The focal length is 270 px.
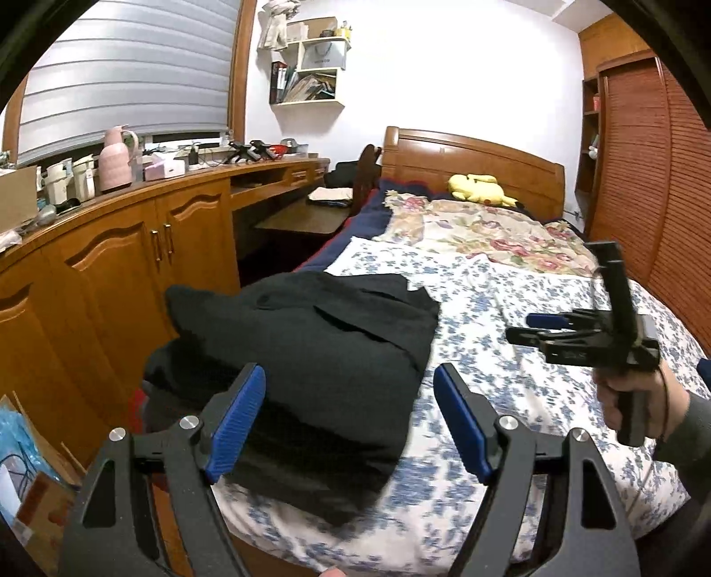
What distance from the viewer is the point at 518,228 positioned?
1.25 metres

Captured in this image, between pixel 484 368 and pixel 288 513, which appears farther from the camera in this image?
pixel 484 368

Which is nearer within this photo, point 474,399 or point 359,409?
point 474,399

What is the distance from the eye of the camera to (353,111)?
1.61 metres

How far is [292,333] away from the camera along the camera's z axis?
0.21 metres

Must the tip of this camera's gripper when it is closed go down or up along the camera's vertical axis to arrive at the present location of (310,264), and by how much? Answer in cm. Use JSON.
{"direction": "up", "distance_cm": 12.7}

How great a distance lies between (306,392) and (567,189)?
91.33 inches

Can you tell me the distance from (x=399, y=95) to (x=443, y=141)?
45.5 centimetres

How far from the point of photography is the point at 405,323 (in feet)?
1.08

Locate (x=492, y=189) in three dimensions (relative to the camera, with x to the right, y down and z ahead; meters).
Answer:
(0.898, -0.705, 1.459)

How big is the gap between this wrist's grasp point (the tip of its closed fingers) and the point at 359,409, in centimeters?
6.7

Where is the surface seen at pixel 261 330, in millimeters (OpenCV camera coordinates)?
(-65, 21, 197)

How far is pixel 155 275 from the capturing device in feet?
2.10

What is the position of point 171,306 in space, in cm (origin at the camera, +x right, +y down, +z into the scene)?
(-13.3, 0.3, 17.6)

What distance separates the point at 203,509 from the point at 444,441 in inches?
11.12

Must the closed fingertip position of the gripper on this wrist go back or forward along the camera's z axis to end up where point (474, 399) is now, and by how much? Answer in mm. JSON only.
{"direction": "back", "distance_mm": 41}

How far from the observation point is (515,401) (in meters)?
0.31

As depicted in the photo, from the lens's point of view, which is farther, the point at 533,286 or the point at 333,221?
the point at 333,221

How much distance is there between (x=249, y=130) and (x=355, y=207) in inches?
37.39

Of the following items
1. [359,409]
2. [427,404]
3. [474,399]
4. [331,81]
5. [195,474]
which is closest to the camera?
[195,474]

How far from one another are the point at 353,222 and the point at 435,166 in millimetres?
1007

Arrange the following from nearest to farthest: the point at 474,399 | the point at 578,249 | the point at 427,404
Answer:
the point at 474,399, the point at 427,404, the point at 578,249

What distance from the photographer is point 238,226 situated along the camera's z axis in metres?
1.25

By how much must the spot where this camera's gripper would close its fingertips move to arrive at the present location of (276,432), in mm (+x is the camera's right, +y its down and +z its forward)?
(-51, 57, 44)

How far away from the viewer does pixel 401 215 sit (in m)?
1.17

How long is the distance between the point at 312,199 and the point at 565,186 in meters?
1.88

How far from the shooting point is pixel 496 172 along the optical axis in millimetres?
1533
